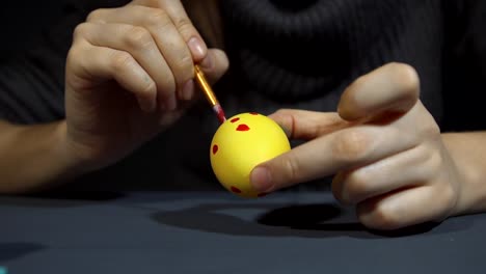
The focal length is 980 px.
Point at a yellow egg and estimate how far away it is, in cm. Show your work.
Location: (245, 149)
Edges: (221, 184), (267, 117)
Apparent span = √((267 − 221)² + (184 − 117)²) = 81 px
Physical span ≈ 4.3 cm
Distance from the camera = focal length × physical span ÷ apparent span = 980 × 4.3 ÷ 81 = 52.0 cm
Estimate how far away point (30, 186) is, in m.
0.67
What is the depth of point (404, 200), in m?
0.50
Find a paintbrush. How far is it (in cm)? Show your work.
Location: (209, 93)
Edges: (194, 65), (223, 121)
Apparent span = √((223 − 194)² + (121 − 65)²) = 63 px
Physical span ≈ 3.8 cm
Distance from the camera = focal length × physical span ÷ apparent span = 980 × 3.8 ÷ 63 = 59.1 cm
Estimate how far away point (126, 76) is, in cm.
57.4
